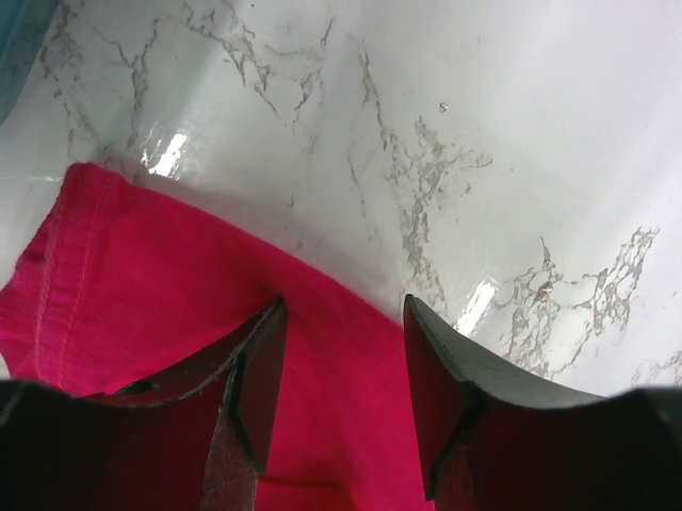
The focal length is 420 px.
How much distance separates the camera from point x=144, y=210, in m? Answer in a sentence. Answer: The distance between the lens and point x=144, y=210 is 0.13 m.
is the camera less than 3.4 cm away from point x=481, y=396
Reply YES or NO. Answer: NO
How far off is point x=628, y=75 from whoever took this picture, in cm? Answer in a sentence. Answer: Point x=628, y=75 appears at a camera distance of 15 cm.
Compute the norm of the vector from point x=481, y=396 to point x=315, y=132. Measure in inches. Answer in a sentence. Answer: In the real scene, point x=481, y=396 and point x=315, y=132 are separated by 4 in, point to point.
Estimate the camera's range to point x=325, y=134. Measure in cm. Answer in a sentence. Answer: The z-distance from the camera to point x=325, y=134 is 14 cm.
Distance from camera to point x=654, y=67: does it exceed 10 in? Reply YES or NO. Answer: NO
